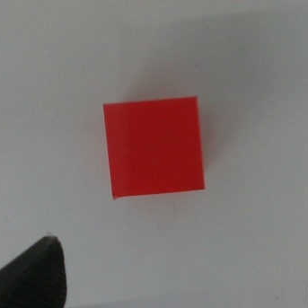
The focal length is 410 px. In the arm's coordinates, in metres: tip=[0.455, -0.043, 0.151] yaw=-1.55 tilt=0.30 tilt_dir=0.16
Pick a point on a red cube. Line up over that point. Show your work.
Red cube: at (154, 146)
Where the gripper would land: (186, 195)
Error right in the picture ≈ -0.018 m
Error up in the picture ≈ 0.033 m
Picture right, in the arm's axes = (cos(yaw), sin(yaw)) = (cos(-1.55), sin(-1.55)) = (0.021, -1.000)
Picture up, in the arm's axes = (-sin(yaw), cos(yaw)) = (1.000, 0.021)
Move = error right × picture right + error up × picture up = -0.018 × (0.021, -1.000) + 0.033 × (1.000, 0.021) = (0.033, 0.019) m
Goal = tip + move = (0.455, -0.043) + (0.033, 0.019) = (0.488, -0.024) m
Distance to move = √(0.033² + 0.019²) = 0.038 m
Already lined up (within 0.02 m)? 0.038 ≥ 0.02, so no
